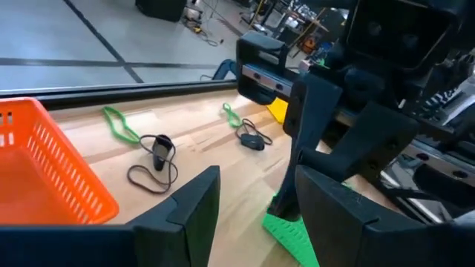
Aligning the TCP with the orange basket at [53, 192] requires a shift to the left.
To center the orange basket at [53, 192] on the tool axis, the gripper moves 19.2 centimetres left and 7.7 centimetres down.
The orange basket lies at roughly 23.3 centimetres from the camera.
